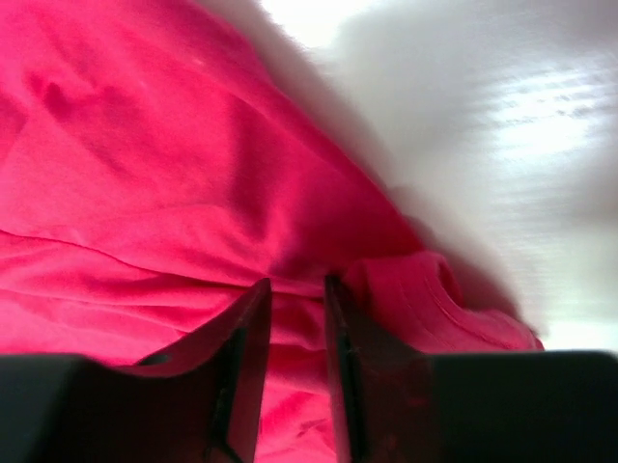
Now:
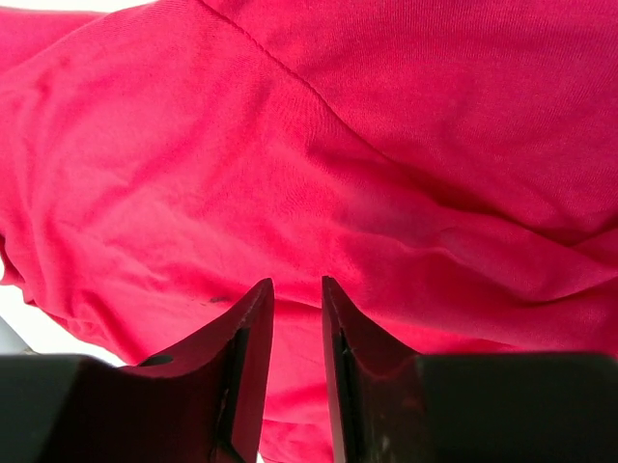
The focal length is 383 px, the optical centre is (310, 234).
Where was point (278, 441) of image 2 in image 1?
out of view
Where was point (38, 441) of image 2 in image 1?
on the gripper
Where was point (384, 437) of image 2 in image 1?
on the gripper
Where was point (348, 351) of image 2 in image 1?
on the gripper
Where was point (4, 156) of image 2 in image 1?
out of view
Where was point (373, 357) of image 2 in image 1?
on the gripper
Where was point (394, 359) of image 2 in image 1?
on the gripper
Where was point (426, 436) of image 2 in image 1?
on the gripper
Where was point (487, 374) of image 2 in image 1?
on the gripper
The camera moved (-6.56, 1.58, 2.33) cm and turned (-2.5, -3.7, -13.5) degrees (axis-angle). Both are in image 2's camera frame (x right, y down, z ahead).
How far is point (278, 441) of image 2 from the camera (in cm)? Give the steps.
Match in image 1: out of view, so can't triangulate
Depth by eye ≈ 29.3 cm
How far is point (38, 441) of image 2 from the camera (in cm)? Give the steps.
Match in image 1: it moves with the camera, so can't triangulate
Depth by eye ≈ 2.9 cm
